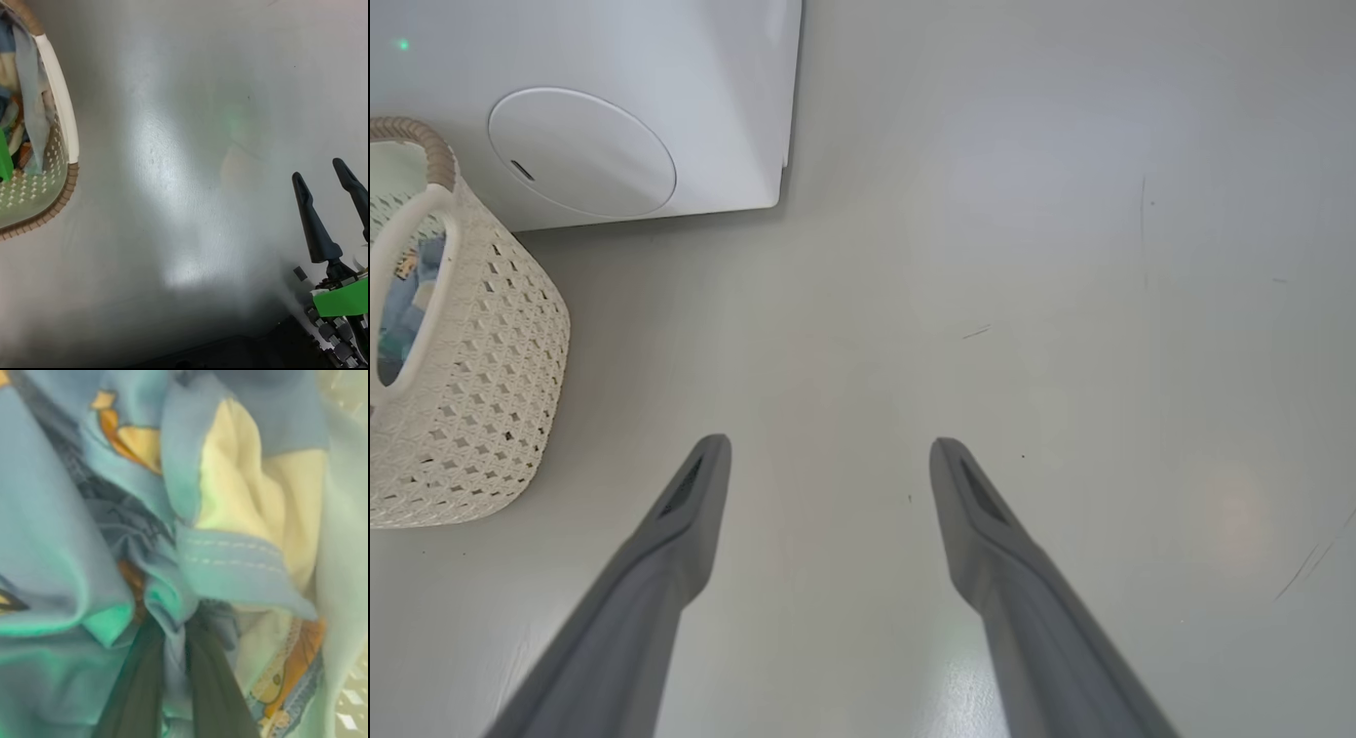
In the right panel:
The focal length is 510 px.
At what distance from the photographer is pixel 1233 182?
330mm

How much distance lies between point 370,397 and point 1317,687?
0.43 meters

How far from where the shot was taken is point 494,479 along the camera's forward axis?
0.26 meters

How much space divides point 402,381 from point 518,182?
17.0 centimetres

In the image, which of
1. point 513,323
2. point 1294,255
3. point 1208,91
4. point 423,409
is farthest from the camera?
point 1208,91

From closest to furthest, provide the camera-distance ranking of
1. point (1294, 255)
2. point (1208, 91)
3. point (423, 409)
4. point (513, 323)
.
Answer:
point (423, 409), point (513, 323), point (1294, 255), point (1208, 91)

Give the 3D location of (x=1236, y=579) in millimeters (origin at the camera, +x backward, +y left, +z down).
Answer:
(-257, -183, 103)

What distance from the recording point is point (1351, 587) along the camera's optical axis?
0.25 m

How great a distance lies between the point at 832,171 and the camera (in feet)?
1.19

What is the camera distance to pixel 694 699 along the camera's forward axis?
0.26m

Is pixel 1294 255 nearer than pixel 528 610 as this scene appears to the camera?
No

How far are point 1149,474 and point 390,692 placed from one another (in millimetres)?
468

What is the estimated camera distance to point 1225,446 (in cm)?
27.8

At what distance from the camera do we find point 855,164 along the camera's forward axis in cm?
36.4

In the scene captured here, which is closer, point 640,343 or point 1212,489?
point 1212,489

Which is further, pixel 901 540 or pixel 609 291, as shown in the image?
pixel 609 291

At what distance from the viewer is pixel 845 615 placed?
0.27 m

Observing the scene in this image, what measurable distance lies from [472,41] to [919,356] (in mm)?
281

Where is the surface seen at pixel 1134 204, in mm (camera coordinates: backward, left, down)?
(-332, -172, -106)

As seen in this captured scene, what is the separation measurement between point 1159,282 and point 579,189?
1.212 ft

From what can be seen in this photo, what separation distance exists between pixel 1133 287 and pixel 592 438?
0.35m

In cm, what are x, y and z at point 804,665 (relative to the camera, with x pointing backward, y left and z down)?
(-25.8, 3.1, 15.5)

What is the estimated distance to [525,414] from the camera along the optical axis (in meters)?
0.28
